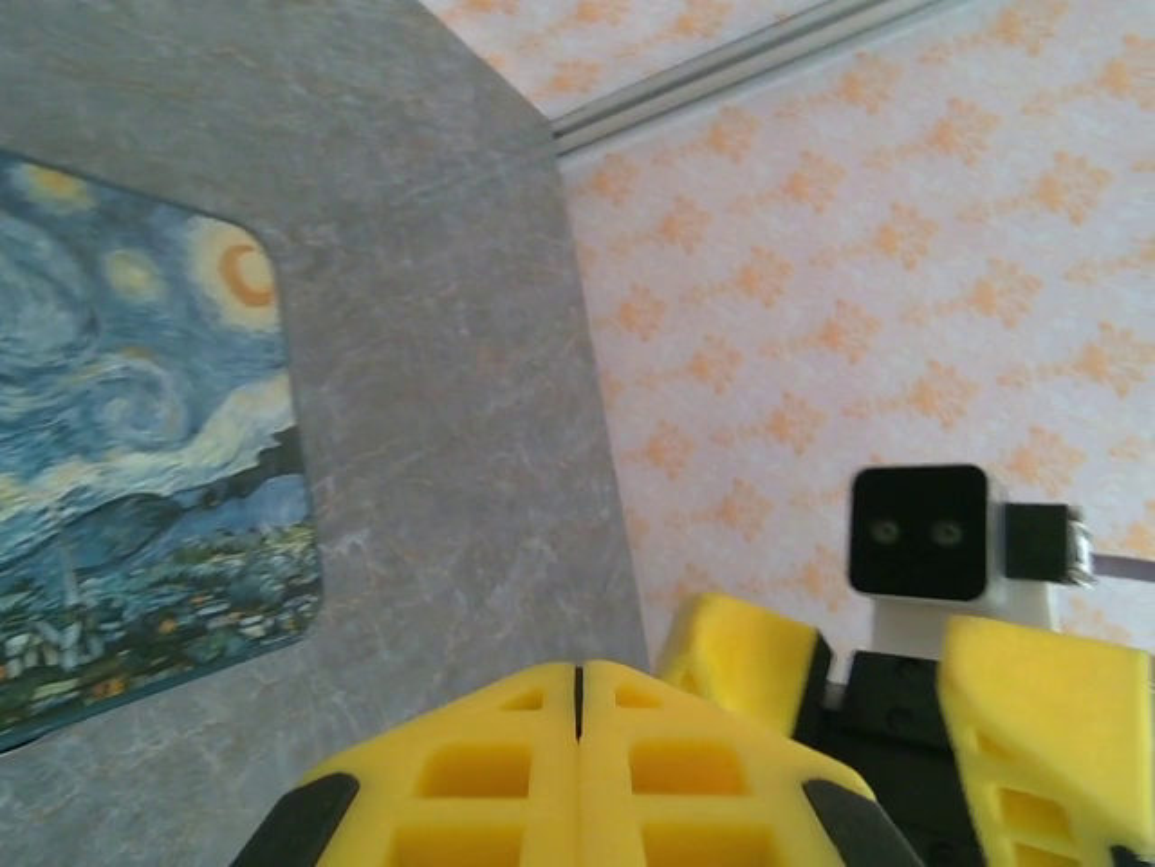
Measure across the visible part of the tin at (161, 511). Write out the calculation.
Actual size ≈ 12.8 cm
Edge pixels: (161, 201), (161, 689)
Size in pixels = 689 − 201 = 488 px
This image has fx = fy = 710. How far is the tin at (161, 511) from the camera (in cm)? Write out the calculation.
Distance from the camera = focal length × actual size / size in pixels = 710 × 12.8 / 488 = 18.6 cm
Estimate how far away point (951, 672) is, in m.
0.117
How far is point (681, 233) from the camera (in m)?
0.700
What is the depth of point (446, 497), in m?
0.414
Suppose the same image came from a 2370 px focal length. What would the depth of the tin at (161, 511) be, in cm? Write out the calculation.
Distance from the camera = focal length × actual size / size in pixels = 2370 × 12.8 / 488 = 62.2 cm
